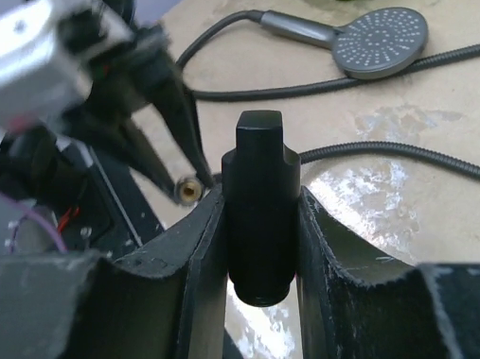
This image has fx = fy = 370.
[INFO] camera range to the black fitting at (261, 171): 11 cm
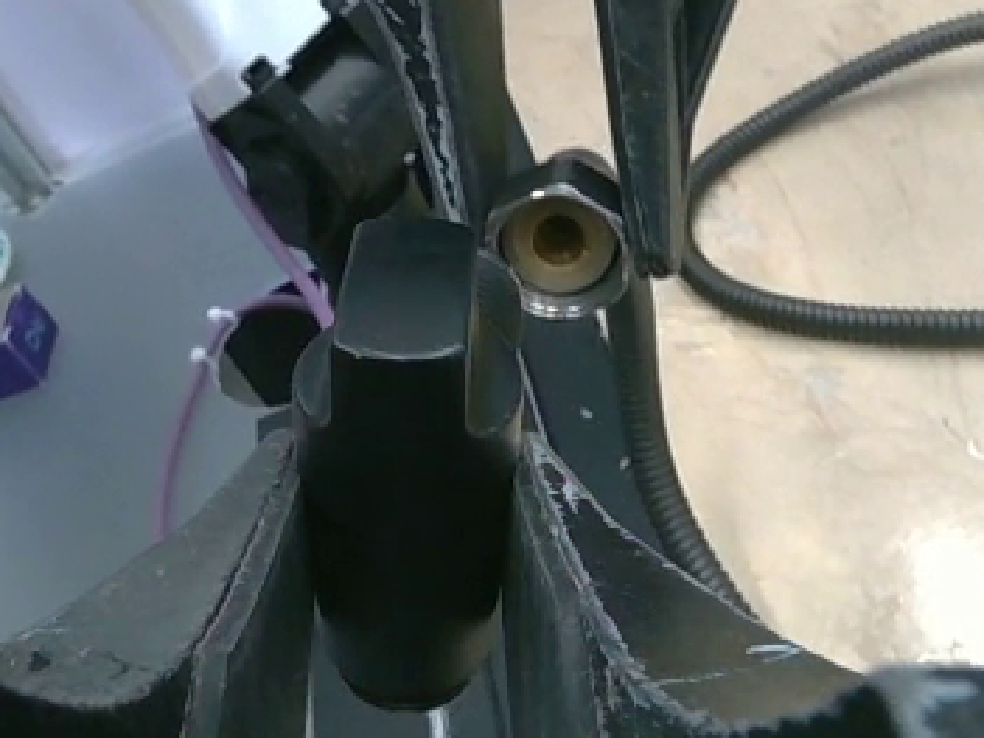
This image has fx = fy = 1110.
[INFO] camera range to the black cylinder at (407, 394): 11 cm
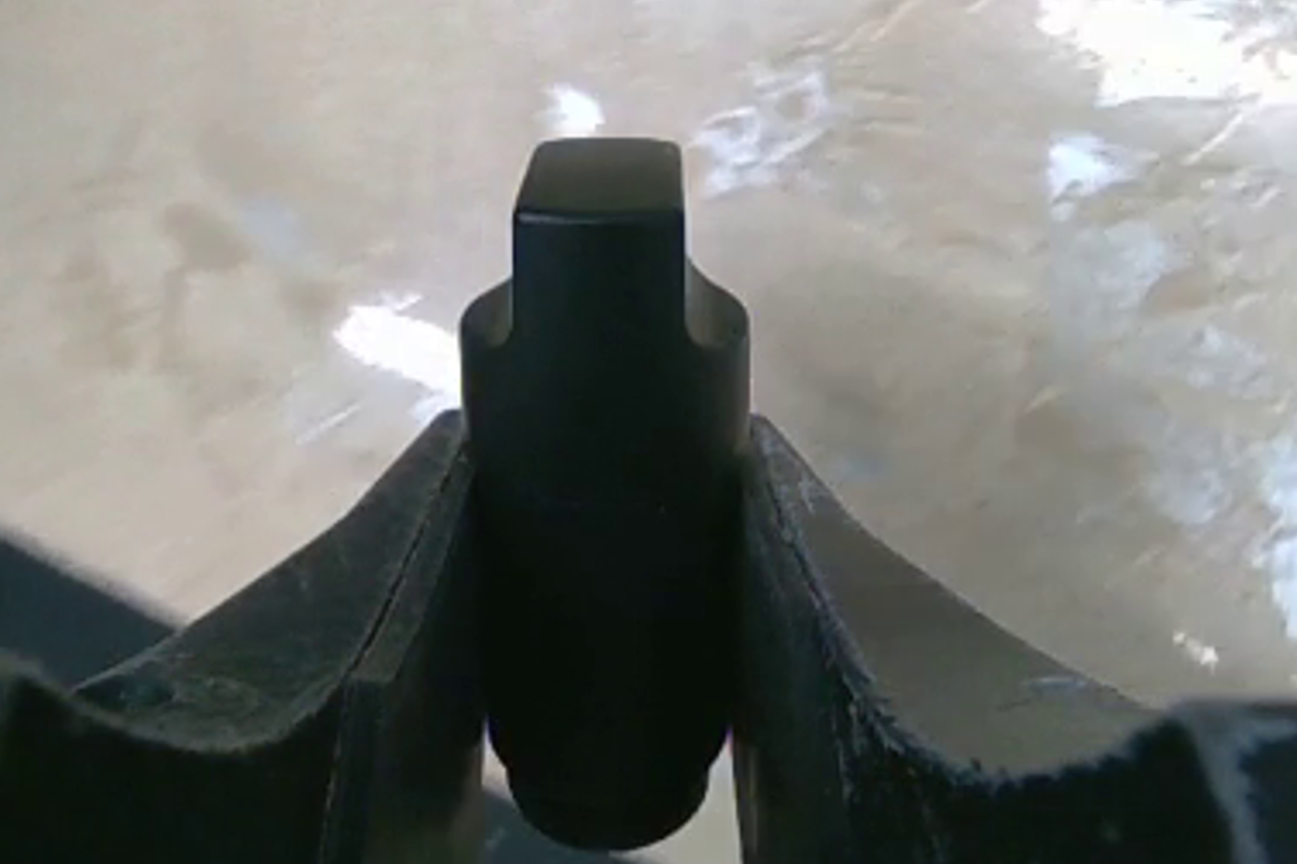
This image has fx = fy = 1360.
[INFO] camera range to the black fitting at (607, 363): 11 cm
